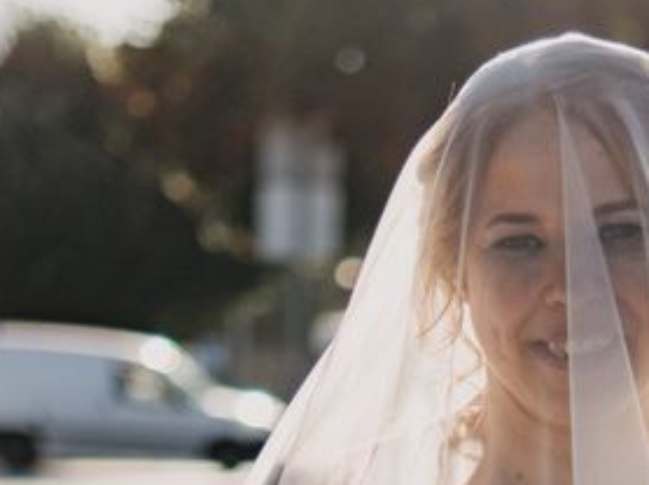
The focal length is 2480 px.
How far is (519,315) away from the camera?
276 cm

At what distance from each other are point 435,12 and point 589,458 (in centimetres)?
2267

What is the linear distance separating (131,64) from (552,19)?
6.45 metres

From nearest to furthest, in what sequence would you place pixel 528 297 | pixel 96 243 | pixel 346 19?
pixel 528 297 → pixel 346 19 → pixel 96 243

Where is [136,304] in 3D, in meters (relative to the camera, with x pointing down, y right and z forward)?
(1.25, -3.81, 50.79)

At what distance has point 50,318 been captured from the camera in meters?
50.9

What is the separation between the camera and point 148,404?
104ft

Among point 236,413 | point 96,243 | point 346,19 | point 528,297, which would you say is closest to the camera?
point 528,297

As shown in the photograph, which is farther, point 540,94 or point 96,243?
point 96,243

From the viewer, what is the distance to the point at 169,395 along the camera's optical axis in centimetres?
3168

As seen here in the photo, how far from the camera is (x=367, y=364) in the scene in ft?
10.1

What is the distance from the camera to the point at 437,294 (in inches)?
118

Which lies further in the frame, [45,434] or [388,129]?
[45,434]

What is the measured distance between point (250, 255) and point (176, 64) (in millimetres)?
14770

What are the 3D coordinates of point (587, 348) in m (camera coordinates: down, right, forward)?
(0.12, 0.29, 2.75)

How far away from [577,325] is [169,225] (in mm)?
48457

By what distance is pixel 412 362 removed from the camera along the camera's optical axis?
9.95 feet

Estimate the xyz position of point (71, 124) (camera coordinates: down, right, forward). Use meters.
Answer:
(-2.46, -5.27, 52.07)

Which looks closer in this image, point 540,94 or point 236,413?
point 540,94

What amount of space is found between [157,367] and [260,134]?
15.7ft

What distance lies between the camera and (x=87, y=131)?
5240cm

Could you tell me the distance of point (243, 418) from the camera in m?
31.0

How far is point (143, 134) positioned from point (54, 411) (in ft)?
14.2
